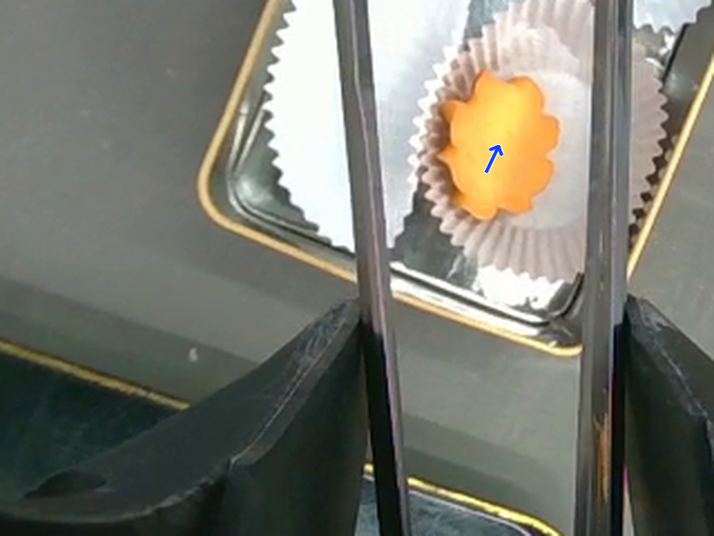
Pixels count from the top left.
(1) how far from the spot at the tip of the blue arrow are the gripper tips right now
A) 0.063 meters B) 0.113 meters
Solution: B
